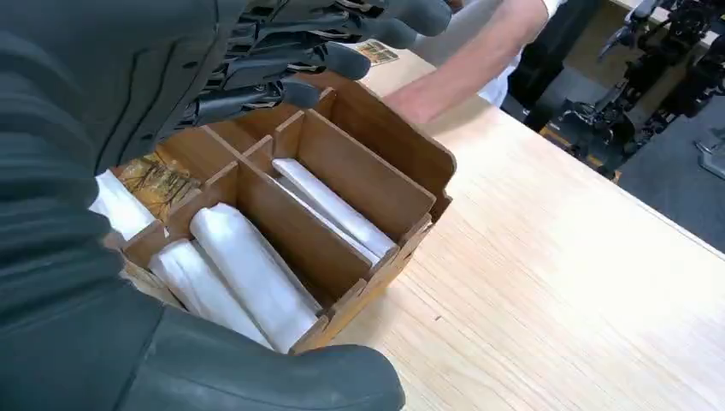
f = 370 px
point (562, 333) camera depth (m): 0.339
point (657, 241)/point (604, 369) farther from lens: point (657, 241)
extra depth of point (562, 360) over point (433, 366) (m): 0.044
